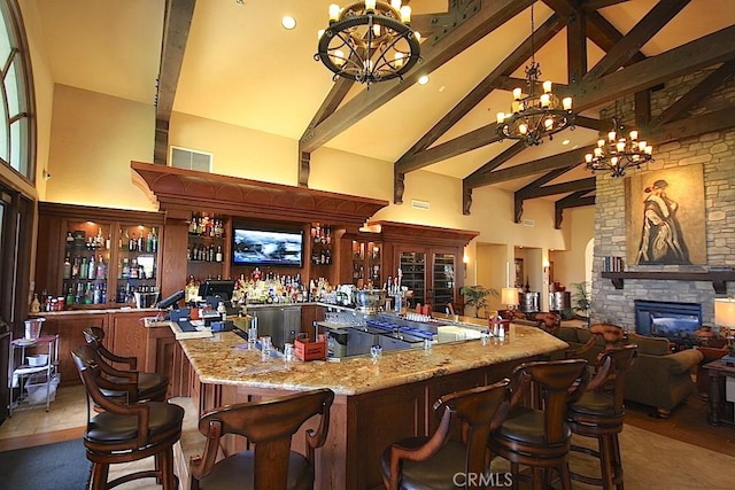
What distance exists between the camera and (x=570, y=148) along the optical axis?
387 inches

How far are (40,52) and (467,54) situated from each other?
634cm

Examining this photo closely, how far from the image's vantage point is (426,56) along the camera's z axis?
471 cm

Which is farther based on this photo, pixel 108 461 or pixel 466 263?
pixel 466 263

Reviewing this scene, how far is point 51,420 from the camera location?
4.07 m

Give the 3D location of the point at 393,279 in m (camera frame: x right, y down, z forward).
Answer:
(0.57, 0.77, 8.49)

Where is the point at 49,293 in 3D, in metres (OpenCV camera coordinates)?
(-4.52, 0.69, 5.45)

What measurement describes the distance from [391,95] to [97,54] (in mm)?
4201

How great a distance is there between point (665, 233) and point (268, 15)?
309 inches

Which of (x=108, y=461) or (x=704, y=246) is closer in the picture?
(x=108, y=461)

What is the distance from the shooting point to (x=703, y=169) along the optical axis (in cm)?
682

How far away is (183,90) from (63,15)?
5.40ft

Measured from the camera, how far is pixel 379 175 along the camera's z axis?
30.0ft

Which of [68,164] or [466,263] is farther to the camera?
[466,263]

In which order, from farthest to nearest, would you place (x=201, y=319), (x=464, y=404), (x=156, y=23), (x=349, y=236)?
(x=349, y=236) > (x=156, y=23) > (x=201, y=319) > (x=464, y=404)

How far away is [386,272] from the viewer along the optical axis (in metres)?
8.55

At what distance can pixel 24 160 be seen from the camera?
15.5 ft

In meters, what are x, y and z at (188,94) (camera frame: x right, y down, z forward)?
(-2.95, -2.48, 6.31)

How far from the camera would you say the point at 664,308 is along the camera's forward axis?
23.8 ft

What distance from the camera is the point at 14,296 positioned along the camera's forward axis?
14.5 ft

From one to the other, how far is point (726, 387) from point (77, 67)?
30.1 feet

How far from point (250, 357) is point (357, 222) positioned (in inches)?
212

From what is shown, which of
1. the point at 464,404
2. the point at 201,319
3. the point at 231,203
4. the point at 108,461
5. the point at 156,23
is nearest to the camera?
the point at 464,404
